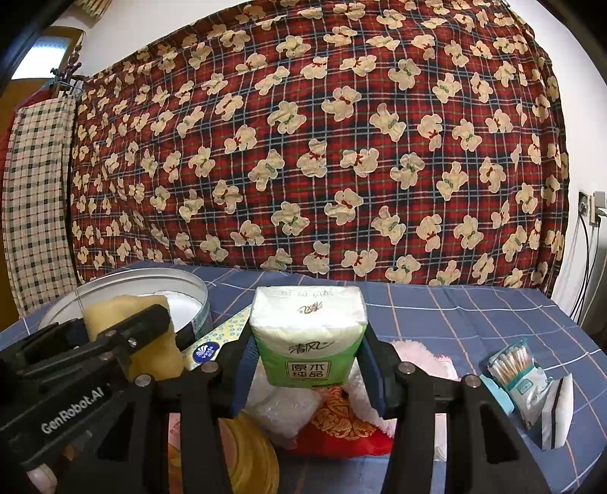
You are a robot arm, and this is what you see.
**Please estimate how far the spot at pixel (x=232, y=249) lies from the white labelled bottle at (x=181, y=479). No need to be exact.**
Not in view.

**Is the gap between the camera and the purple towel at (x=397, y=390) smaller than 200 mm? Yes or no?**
Not in frame.

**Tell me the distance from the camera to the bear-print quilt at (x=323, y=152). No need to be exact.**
408 mm.

